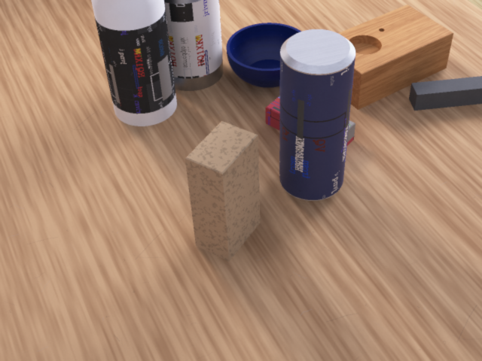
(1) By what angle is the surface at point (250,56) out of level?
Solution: 43°
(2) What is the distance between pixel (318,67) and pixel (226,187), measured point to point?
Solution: 103 millimetres
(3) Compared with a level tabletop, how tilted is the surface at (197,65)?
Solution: 90°
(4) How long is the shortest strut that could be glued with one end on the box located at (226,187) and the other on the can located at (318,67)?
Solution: 37 millimetres
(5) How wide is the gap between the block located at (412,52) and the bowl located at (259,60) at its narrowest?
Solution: 7 millimetres
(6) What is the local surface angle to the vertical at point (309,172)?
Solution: 0°
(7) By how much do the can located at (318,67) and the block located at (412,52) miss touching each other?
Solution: 78 millimetres
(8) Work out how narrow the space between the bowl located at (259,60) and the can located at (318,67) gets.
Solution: 88 millimetres
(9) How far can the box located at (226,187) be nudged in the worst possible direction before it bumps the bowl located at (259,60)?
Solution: 145 millimetres
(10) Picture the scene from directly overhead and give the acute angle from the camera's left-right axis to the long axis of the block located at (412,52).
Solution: 33°
